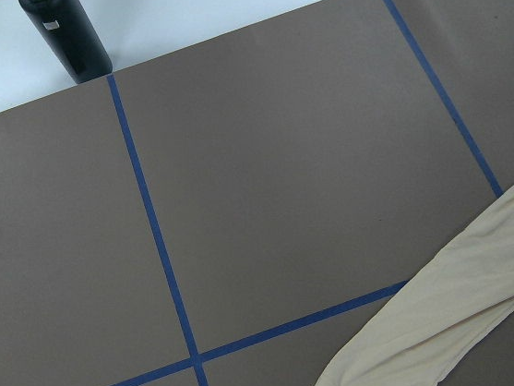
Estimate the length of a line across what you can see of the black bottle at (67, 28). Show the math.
Real span ≈ 6.6 cm
Edges: (48, 42), (87, 16)
Apparent span = sqrt((87 - 48)^2 + (42 - 16)^2) = 47 px
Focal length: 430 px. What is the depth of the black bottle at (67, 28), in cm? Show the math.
Depth = focal length * real span / apparent span = 430 * 6.6 / 47 = 60.4 cm
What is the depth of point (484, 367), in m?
0.455
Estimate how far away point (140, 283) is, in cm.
51.3
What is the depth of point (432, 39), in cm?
57.0
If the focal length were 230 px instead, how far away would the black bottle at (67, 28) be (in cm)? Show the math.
Depth = focal length * real span / apparent span = 230 * 6.6 / 47 = 32.3 cm
